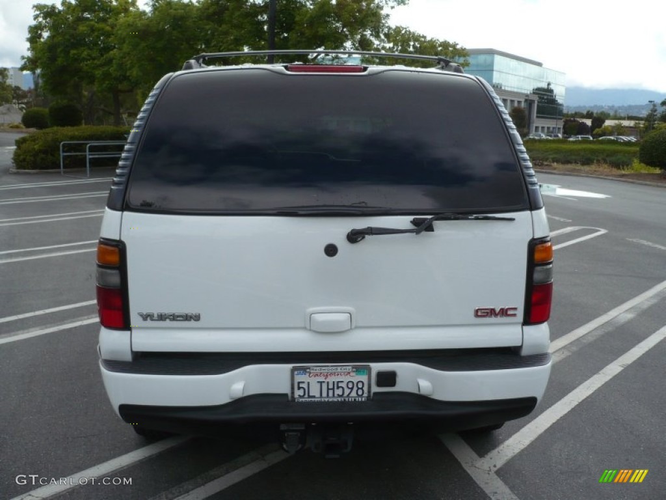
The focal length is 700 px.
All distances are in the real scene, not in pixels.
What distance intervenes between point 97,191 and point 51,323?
466 inches

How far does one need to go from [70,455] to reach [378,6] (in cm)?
2013

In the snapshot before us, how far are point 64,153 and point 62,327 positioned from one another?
56.8 ft

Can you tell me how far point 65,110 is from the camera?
38.8 m

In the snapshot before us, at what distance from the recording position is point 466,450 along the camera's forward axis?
396 cm

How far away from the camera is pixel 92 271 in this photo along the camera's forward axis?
8.60 metres

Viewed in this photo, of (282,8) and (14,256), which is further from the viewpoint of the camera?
(282,8)

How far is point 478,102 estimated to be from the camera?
3277mm

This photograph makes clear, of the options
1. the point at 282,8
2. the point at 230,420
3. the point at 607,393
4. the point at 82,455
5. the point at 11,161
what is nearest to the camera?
the point at 230,420

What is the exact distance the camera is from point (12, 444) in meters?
3.95

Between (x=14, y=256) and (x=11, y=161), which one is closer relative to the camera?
(x=14, y=256)

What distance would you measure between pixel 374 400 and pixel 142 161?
1436mm

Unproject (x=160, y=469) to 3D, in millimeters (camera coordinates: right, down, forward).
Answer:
(-909, 1156, 3676)

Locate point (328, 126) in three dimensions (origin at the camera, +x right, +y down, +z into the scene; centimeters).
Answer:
(-2, -55, 313)

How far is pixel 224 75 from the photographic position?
10.8ft

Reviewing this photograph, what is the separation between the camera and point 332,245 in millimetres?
2943

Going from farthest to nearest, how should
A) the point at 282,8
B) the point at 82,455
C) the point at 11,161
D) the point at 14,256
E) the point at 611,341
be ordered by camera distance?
the point at 11,161 > the point at 282,8 > the point at 14,256 > the point at 611,341 > the point at 82,455

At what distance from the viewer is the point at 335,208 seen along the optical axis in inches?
116

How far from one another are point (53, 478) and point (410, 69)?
274 cm

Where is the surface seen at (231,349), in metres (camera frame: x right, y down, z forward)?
(-0.43, 0.43, 2.98)

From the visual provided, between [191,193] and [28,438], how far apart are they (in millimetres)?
2057

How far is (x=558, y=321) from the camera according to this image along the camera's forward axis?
265 inches

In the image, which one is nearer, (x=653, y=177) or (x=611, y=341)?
(x=611, y=341)
